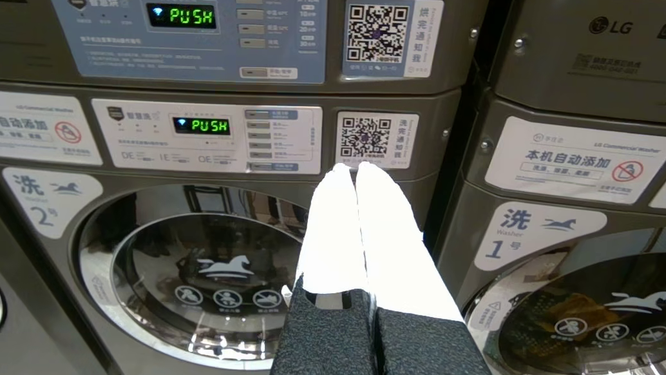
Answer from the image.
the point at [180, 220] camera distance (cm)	66
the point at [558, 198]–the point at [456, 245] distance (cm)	17
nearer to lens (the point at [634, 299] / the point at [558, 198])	point at [558, 198]
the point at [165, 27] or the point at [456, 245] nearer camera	point at [165, 27]
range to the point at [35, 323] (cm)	89
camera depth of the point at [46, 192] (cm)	61
